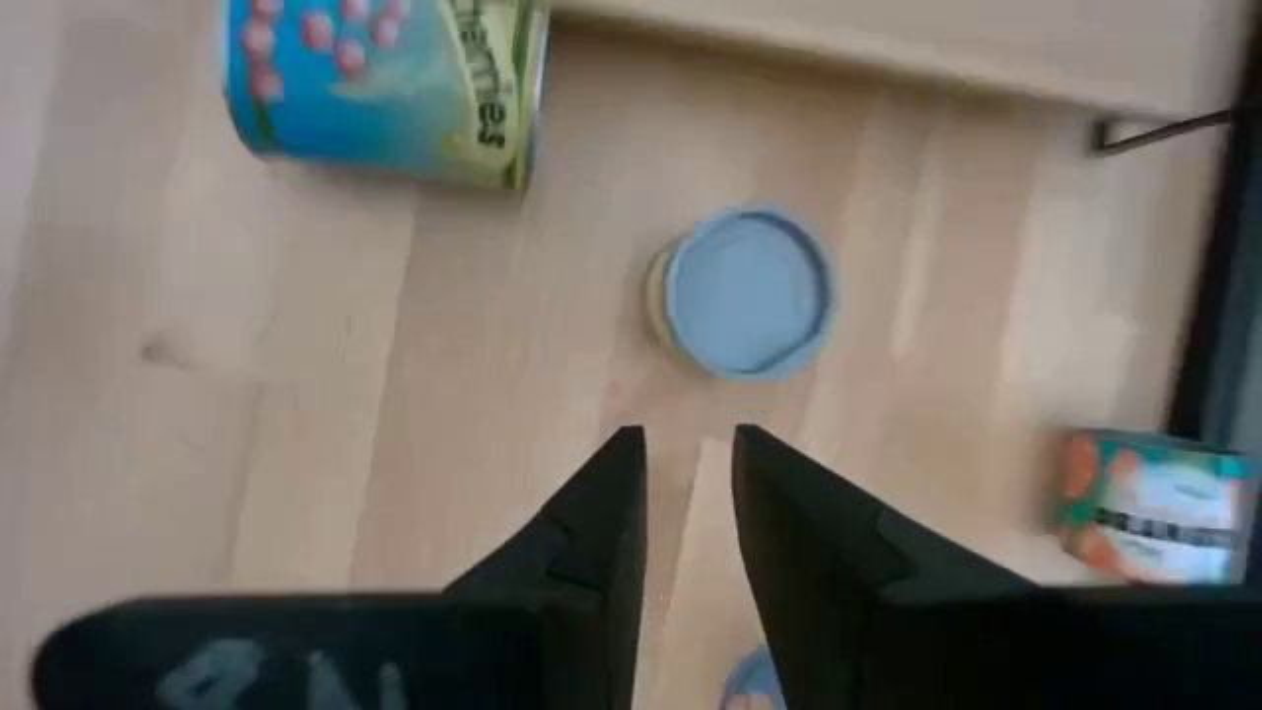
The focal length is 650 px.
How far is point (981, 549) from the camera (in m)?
0.316
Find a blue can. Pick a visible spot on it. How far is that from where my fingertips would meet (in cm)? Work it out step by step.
Where the fingertips would meet: at (696, 468), depth ≈ 10.9 cm
Blue can: at (391, 85), depth ≈ 20.6 cm
Ahead = object depth − fingertip depth = 20.6 − 10.9 = 9.7 cm
Right of the fingertips ≈ -8.9 cm
Down from the fingertips ≈ -10.6 cm
Straight-line distance = √(ahead² + right² + down²) = √(9.7² + (-8.9)² + (-10.6)²) = 16.9 cm
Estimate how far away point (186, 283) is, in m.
0.257
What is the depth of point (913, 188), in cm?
30.4
